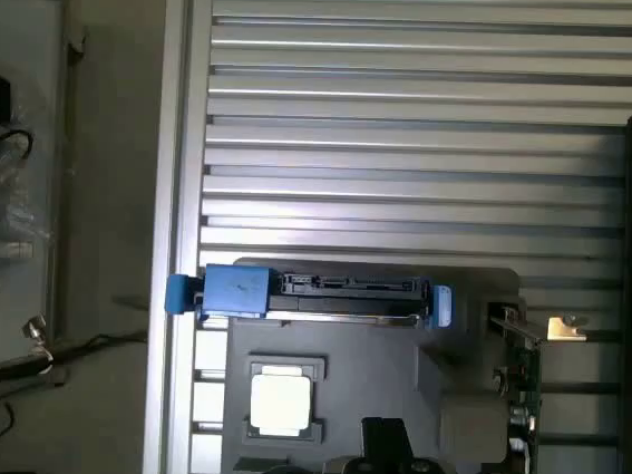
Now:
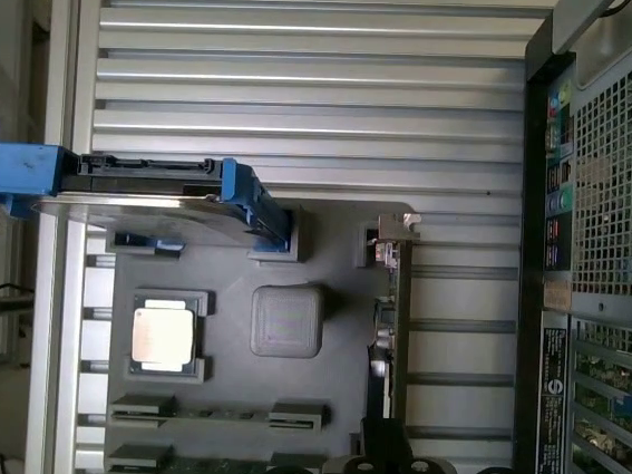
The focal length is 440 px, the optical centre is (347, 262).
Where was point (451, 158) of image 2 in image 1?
[553, 224]
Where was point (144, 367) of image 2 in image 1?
[262, 432]
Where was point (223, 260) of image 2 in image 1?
[334, 325]
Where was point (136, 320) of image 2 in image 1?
[254, 387]
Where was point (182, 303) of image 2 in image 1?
[298, 370]
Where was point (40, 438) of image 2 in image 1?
out of view
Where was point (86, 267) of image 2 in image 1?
[196, 330]
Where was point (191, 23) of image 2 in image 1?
[296, 91]
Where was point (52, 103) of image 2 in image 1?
[162, 169]
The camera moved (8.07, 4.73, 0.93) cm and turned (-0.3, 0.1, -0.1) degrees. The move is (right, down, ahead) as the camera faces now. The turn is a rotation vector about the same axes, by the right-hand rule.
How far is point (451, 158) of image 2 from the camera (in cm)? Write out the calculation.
Match in image 1: (553, 224)
Lens distortion: small
With the camera's turn undone = (553, 224) rotated by (0.3, -0.1, 0.1) degrees = (552, 222)
Shift in x = 552 - 451 = 101 px
Pixels from centre = 552 - 347 = 205 px
Depth = (focal length * move right - pixels from centre * move ahead) / shift = (440 * 8.07 - 205 * 0.93) / 101 = (3550.8 - 190.65) / 101 = 3360.15 / 101 = 33.3 cm
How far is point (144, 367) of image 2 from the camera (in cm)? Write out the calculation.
Match in image 1: (262, 432)
Lens distortion: small
With the camera's turn undone = (262, 432) rotated by (0.3, -0.1, 0.1) degrees = (261, 429)
Shift in x = 261 - 144 = 117 px
Pixels from centre = 261 - 347 = -86 px
Depth = (focal length * move right - pixels from centre * move ahead) / shift = (440 * 8.07 - (-86) * 0.93) / 117 = (3550.8 - (-79.98)) / 117 = 3630.78 / 117 = 31.0 cm
